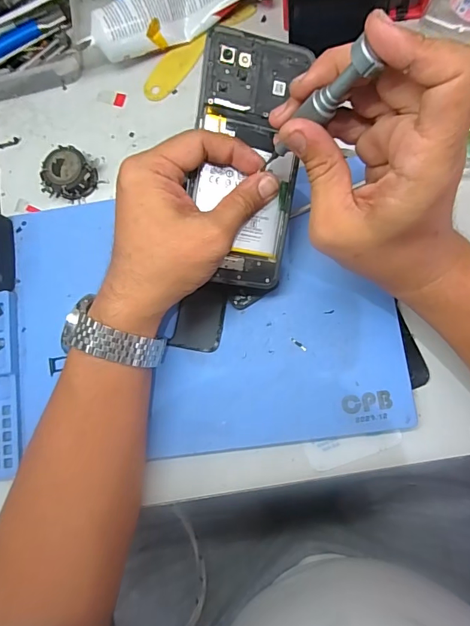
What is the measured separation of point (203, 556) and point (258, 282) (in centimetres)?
34.7

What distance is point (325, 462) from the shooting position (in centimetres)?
31.0

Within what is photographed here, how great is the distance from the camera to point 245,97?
0.951 feet

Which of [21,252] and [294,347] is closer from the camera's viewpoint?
[294,347]

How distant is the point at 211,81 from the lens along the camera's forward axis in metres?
0.29

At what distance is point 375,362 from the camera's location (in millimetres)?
313

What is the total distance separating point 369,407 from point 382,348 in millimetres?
46

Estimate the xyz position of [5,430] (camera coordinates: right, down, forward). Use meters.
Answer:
(-0.183, 0.095, 0.340)

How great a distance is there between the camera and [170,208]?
0.26m

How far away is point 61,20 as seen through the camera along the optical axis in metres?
0.41

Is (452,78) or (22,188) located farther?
(22,188)

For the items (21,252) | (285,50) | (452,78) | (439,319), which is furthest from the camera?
(21,252)

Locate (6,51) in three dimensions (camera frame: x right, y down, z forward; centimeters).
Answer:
(-21.3, -24.5, 41.5)

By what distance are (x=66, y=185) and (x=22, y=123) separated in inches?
3.89

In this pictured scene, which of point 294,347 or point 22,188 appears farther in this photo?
point 22,188

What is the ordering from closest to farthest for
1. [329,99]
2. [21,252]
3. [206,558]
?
[329,99] → [21,252] → [206,558]

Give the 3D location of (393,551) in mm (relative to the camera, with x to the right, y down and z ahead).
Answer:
(170, 255, 426)

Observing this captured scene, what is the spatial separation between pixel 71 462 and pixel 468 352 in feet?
0.87

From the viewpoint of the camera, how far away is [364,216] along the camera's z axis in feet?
0.73

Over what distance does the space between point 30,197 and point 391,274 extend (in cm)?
32.6

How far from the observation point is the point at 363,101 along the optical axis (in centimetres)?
22.8

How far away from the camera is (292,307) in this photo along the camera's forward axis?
13.05 inches

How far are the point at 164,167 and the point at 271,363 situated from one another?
6.32 inches
